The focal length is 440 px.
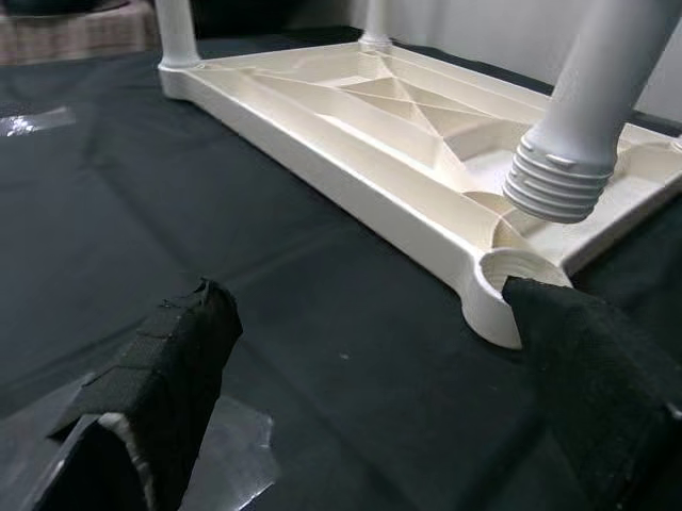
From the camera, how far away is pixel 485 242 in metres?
0.27

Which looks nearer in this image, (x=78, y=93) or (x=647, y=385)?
(x=647, y=385)

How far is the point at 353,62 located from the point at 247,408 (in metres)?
0.52

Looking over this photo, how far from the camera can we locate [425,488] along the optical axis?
0.18 metres

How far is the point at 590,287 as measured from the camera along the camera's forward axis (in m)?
0.28

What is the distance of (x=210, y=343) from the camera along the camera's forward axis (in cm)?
8.7

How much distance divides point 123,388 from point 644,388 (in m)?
0.08

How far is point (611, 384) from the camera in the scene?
6.8 cm

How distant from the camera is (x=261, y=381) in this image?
0.691 feet

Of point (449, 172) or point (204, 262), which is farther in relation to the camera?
point (449, 172)

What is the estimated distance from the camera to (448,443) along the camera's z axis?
193 millimetres

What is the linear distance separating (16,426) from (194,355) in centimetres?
16.5

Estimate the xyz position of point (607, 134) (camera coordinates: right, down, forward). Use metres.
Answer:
(0.123, -0.056, 0.203)

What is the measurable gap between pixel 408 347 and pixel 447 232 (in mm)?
74

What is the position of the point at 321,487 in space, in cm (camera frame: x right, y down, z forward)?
(-1.0, 9.4, 17.4)

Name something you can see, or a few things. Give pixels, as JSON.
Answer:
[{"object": "crumpled clear plastic bag", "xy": [229, 463]}]

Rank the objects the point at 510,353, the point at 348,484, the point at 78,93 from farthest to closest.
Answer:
the point at 78,93 > the point at 510,353 > the point at 348,484

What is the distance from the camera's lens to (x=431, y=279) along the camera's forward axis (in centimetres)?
27.6
